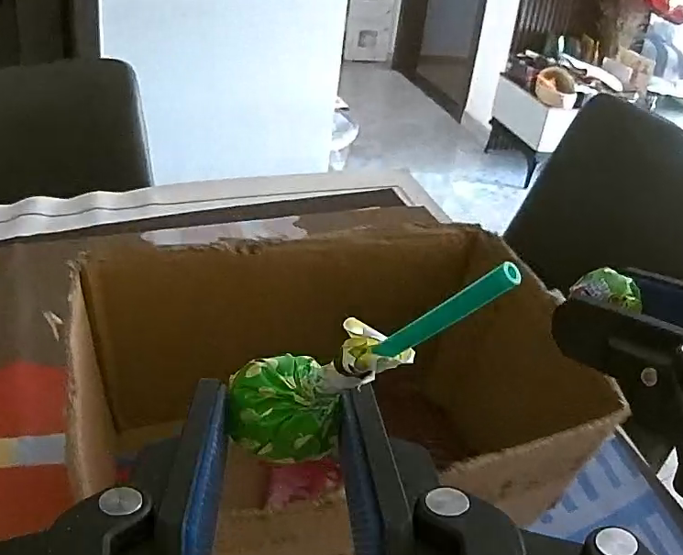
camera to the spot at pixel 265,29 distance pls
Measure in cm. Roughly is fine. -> 125 centimeters.
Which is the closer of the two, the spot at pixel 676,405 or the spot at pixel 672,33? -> The spot at pixel 676,405.
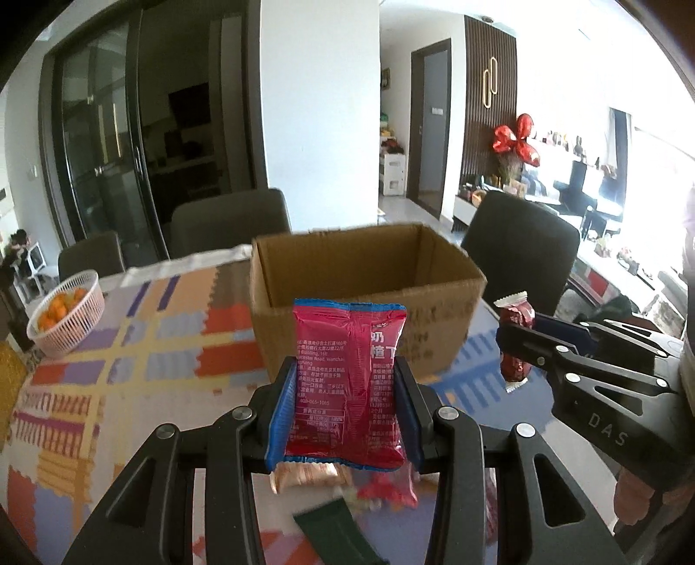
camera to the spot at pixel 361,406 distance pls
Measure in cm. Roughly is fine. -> 10 centimeters.
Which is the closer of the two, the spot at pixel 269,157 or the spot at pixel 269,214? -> The spot at pixel 269,214.
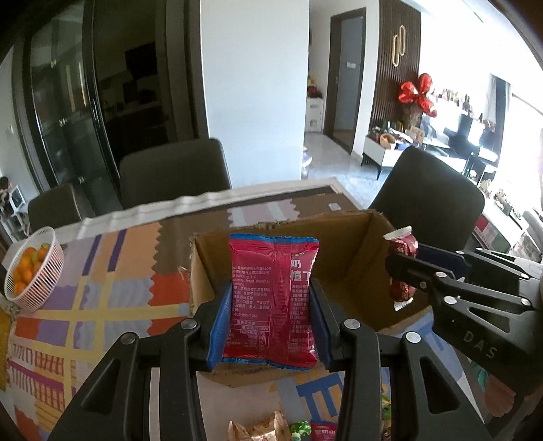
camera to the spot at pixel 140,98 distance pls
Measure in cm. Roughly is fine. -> 235 centimeters.
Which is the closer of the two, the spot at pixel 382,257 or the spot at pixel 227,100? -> The spot at pixel 382,257.
